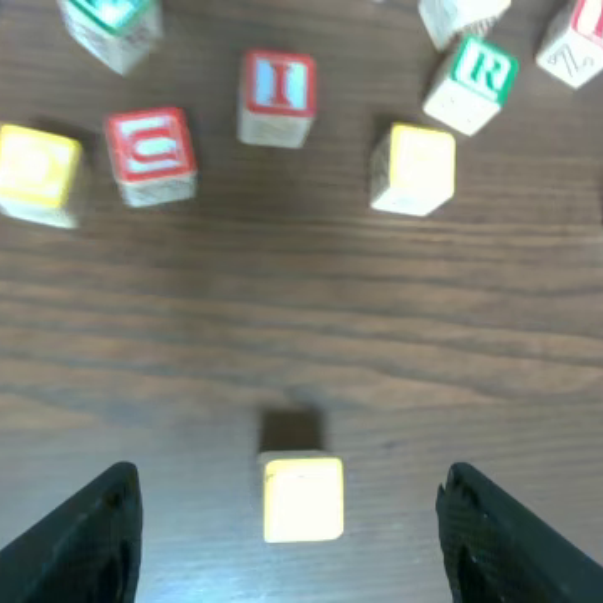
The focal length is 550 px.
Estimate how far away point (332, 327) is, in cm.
25.6
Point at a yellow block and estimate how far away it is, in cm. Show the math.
Position in the image: (304, 479)
Opposite edges: (303, 459), (303, 541)
Size in pixels = 541 - 459 = 82 px
Real size ~ 3.1 cm
Distance from the camera = focal length * real size / size in pixels = 550 * 3.1 / 82 = 20.8 cm
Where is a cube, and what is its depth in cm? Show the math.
Position in the image: (478, 69)
Opposite edges: (440, 70), (504, 102)
Size in pixels = sqrt((504 - 440)**2 + (102 - 70)**2) = 72 px
Real size ~ 3.4 cm
Distance from the camera = focal length * real size / size in pixels = 550 * 3.4 / 72 = 26.0 cm
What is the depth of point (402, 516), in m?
0.248
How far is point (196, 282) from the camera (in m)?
0.248
